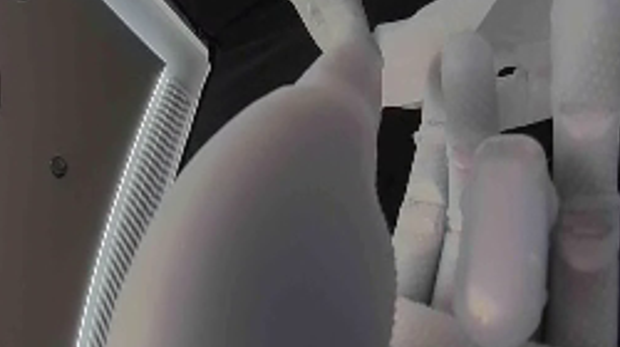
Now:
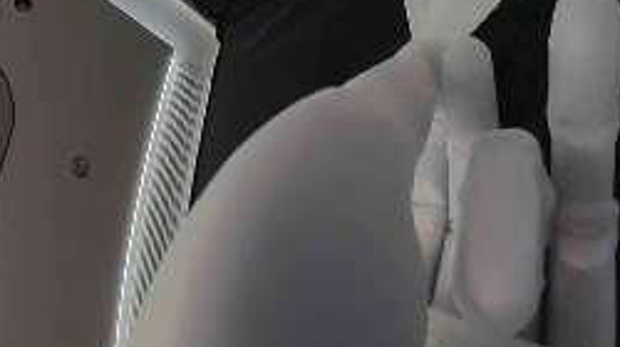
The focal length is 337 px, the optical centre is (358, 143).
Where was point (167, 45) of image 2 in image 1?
[159, 59]
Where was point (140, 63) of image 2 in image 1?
[130, 72]
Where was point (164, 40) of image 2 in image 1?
[157, 54]
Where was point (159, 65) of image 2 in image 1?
[149, 77]
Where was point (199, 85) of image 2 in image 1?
[187, 102]
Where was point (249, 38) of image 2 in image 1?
[240, 66]
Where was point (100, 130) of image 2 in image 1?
[83, 133]
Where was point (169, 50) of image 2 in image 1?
[161, 64]
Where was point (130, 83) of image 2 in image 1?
[118, 91]
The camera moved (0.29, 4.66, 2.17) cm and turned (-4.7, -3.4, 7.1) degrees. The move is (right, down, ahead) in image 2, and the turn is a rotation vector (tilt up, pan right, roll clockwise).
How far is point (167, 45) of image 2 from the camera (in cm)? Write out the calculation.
In image 1: (159, 59)
Lens distortion: too large to triangulate
Estimated depth ≈ 128.9 cm
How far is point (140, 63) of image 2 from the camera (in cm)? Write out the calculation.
In image 1: (130, 72)
Lens distortion: too large to triangulate
Estimated depth ≈ 117.6 cm
